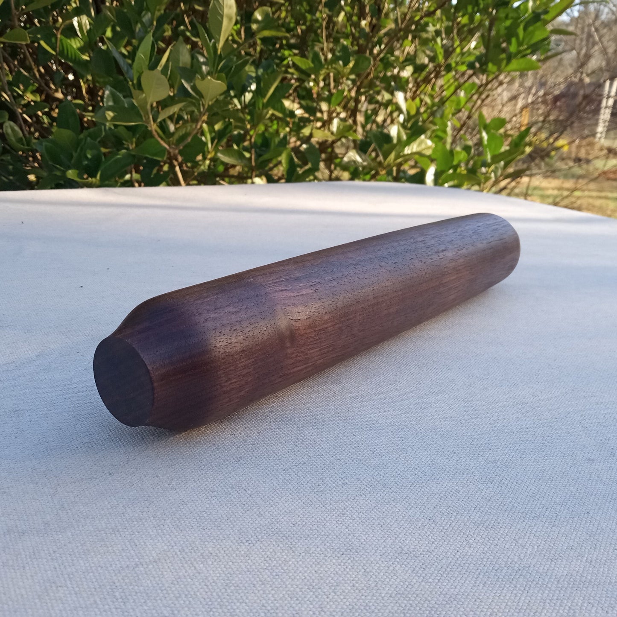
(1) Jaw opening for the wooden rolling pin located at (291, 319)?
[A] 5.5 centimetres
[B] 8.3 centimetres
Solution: A
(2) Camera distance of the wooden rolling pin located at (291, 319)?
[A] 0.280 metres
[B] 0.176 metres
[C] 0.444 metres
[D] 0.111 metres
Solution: C
